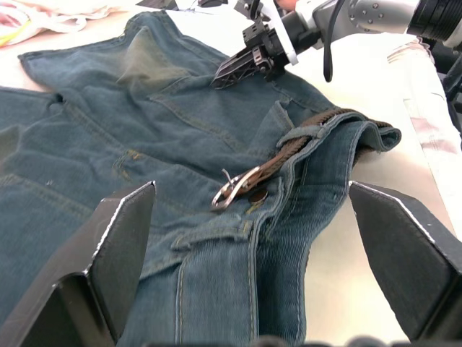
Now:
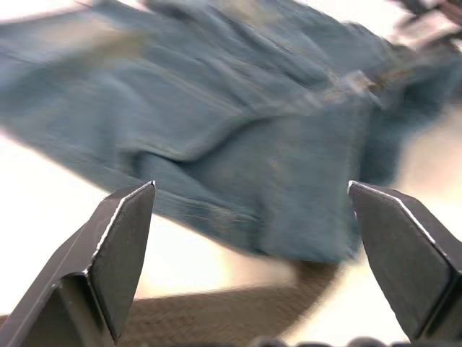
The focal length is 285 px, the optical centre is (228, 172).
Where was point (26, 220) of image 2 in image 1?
out of view
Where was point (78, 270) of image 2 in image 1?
on the gripper
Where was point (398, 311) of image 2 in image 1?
on the gripper
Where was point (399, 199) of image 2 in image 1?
on the gripper
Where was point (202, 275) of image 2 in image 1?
out of view
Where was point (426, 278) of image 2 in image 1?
on the gripper
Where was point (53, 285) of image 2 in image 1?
on the gripper
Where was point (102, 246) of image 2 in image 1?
on the gripper
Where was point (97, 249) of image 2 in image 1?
on the gripper
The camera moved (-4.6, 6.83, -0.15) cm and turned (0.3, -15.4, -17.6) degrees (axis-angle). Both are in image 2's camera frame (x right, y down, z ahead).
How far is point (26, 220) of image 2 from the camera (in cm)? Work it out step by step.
Match in image 1: out of view, so can't triangulate
Estimated depth ≈ 16.7 cm
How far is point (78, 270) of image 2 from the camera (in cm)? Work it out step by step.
Match in image 1: it moves with the camera, so can't triangulate
Estimated depth ≈ 5.7 cm
